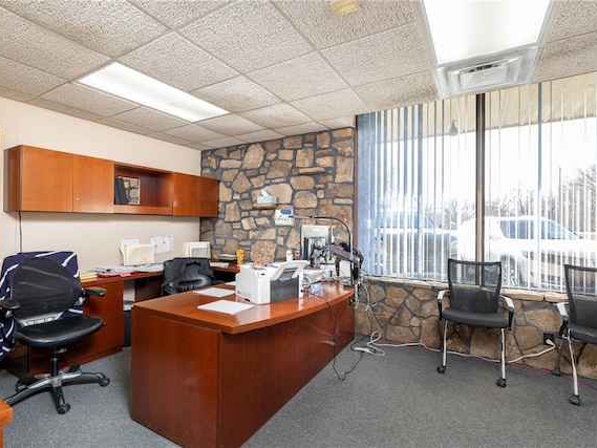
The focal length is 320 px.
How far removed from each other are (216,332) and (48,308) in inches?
74.3

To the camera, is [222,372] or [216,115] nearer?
[222,372]

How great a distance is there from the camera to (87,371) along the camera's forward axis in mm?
2749

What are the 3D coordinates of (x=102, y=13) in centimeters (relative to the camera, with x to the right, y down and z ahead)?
(-113, -121, 178)

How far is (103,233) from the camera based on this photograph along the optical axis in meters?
3.69

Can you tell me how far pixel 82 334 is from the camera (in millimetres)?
2365

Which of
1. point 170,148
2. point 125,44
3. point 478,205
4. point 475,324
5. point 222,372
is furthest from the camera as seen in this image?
point 170,148

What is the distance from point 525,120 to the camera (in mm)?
3070

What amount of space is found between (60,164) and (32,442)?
7.68 feet

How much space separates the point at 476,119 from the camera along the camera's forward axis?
3268 millimetres

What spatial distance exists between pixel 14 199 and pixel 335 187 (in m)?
3.26

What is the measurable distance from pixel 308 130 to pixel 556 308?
313 cm

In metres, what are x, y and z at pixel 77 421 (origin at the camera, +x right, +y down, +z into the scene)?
(-1.48, 1.32, 2.07)

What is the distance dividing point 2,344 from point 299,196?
3.23 metres

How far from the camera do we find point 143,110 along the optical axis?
3.28 meters

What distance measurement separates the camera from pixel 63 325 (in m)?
2.43

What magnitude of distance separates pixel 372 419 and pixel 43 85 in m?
3.72

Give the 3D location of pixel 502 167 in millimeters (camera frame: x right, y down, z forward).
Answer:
(2011, -559, 3162)

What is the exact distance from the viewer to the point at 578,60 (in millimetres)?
2388

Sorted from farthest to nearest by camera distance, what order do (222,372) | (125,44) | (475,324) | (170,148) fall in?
(170,148)
(475,324)
(125,44)
(222,372)

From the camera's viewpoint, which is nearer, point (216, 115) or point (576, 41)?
point (576, 41)

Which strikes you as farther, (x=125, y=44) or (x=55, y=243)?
(x=55, y=243)

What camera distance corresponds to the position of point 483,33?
2.11 metres
